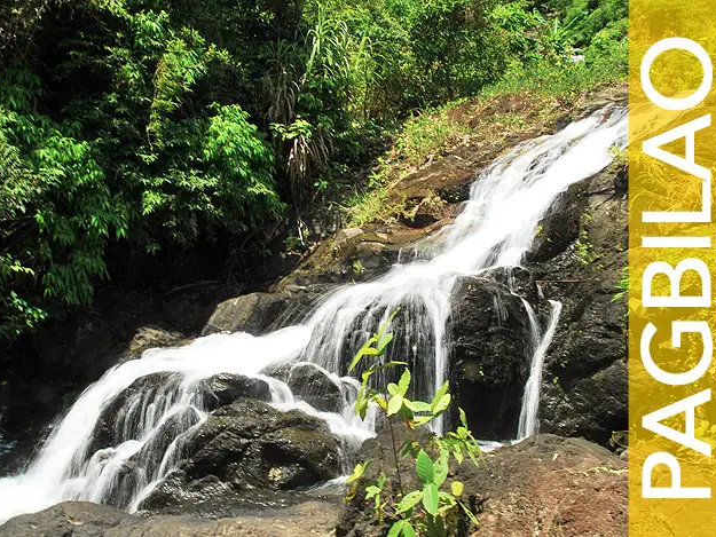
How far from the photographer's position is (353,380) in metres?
5.84

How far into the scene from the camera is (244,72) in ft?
32.7

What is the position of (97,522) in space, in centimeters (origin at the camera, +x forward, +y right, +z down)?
(358, -152, 148)

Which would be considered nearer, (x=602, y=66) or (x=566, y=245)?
(x=566, y=245)

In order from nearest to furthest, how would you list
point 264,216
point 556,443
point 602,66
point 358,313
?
point 556,443 → point 358,313 → point 264,216 → point 602,66

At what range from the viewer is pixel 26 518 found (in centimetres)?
354

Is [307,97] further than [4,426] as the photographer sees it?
Yes

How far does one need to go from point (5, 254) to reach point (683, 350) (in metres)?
6.31

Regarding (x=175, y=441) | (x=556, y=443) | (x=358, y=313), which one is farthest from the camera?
(x=358, y=313)

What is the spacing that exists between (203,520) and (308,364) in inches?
91.4

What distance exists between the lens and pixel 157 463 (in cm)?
503

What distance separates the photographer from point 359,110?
13.0 metres

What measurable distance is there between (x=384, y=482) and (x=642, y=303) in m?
2.87

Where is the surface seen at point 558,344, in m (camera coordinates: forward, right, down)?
(5.77, 1.87, 0.71)

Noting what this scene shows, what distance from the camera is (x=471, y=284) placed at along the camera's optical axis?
5.99 meters

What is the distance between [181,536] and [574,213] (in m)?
5.42

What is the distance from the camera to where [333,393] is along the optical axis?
5651 millimetres

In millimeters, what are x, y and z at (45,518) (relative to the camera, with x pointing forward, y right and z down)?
(3545, -1808, 1444)

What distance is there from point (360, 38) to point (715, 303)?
9349mm

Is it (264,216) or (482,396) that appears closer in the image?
(482,396)

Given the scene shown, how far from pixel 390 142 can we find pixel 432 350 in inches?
257

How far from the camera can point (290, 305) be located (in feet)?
24.0

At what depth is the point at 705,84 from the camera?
5487 mm
